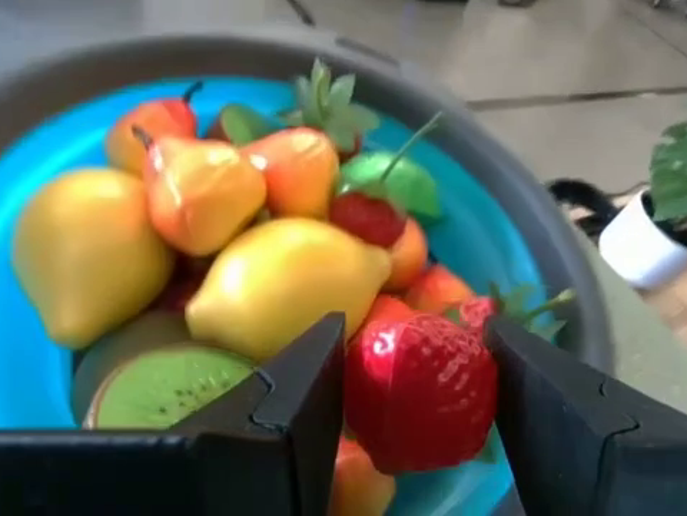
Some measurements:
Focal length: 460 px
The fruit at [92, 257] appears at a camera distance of 12.0 cm.
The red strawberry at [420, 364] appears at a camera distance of 8.5 cm.
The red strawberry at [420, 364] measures 2.9 cm across.
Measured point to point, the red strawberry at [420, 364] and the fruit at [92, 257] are 9.1 cm apart.
